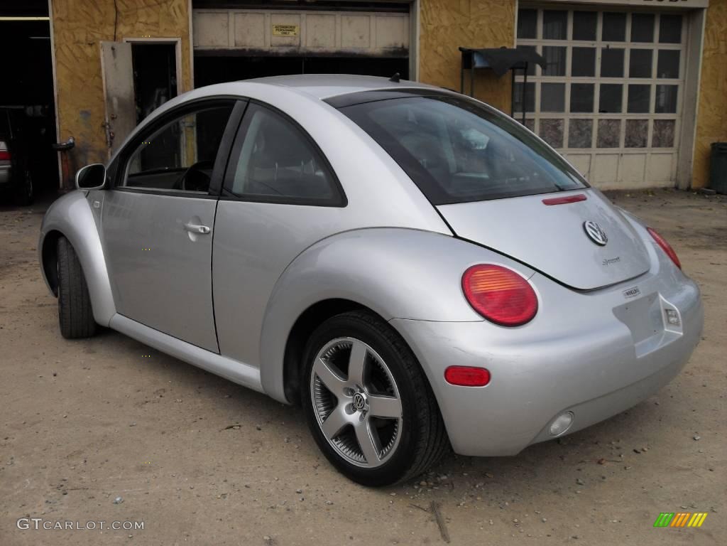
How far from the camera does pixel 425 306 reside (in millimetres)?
2678

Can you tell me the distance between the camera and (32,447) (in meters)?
3.42

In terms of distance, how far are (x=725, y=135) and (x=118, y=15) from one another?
985 centimetres

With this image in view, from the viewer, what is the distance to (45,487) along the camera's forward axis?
3072mm

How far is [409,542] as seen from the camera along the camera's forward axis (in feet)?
8.84

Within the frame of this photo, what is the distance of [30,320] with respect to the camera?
5.39 meters

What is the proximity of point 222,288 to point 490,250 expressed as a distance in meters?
1.30

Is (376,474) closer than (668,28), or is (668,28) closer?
(376,474)

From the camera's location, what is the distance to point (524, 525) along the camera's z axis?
2807 mm

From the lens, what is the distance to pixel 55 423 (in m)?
3.69

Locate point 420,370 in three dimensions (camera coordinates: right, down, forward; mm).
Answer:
(202, 343, 2762)

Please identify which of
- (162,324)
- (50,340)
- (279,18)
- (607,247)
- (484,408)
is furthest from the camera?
(279,18)

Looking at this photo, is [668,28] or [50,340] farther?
[668,28]

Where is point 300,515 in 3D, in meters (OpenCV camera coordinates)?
(-0.23, 0.89, 2.87)

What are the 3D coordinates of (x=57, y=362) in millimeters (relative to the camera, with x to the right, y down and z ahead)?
(-1776, 521, 4523)

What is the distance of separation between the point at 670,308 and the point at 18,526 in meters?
2.59

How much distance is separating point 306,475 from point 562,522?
1022 millimetres

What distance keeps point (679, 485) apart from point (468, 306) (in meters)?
1.21

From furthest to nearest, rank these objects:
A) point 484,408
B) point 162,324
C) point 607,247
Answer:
point 162,324, point 607,247, point 484,408

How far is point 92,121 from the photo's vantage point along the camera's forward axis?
10992 mm

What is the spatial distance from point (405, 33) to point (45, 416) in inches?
365

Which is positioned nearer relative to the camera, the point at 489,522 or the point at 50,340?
the point at 489,522

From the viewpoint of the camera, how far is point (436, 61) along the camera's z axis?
1166 centimetres
